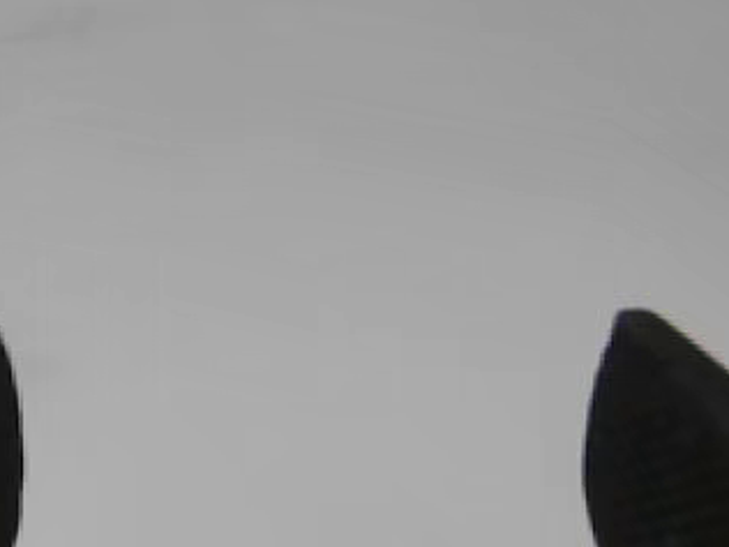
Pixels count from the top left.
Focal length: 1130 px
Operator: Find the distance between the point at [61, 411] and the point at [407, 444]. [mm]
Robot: 98
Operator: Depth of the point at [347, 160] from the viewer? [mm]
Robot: 377
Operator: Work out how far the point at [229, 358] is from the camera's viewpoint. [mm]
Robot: 335
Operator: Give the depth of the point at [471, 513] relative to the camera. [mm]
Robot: 313
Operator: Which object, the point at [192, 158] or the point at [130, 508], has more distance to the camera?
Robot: point at [192, 158]
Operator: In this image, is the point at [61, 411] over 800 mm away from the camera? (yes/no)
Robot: no
